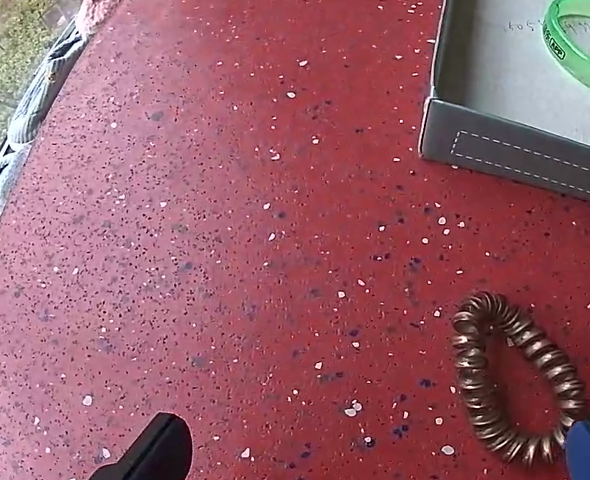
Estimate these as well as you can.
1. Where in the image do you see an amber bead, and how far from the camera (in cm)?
No amber bead in this image
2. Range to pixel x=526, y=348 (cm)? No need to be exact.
13 cm
